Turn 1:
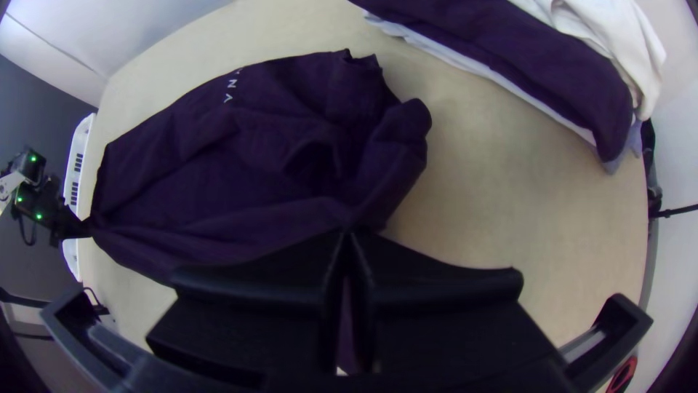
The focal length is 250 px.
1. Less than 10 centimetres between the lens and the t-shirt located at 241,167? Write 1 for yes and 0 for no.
0
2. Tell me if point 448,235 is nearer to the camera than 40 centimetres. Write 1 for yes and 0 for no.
1
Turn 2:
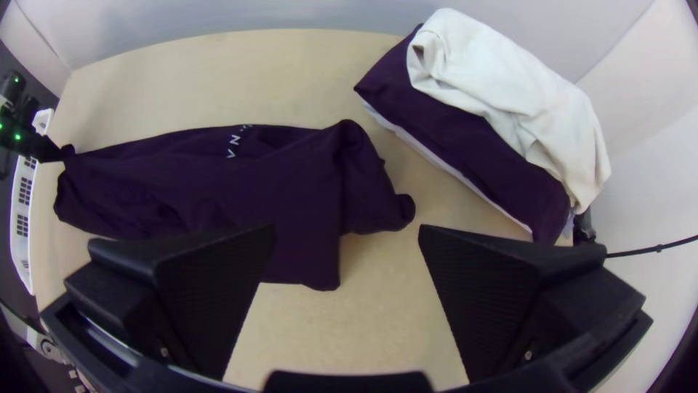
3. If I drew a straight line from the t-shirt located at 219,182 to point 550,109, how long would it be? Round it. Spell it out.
thirty-four centimetres
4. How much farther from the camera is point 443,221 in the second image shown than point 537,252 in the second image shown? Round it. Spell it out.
twenty-three centimetres
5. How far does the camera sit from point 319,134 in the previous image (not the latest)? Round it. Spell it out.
twenty centimetres
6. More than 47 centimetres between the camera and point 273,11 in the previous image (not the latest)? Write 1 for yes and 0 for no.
0
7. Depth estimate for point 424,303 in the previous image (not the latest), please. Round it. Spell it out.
four centimetres
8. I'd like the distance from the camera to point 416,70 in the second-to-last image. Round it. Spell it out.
twenty-four centimetres
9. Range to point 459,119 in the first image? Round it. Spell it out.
twenty-one centimetres
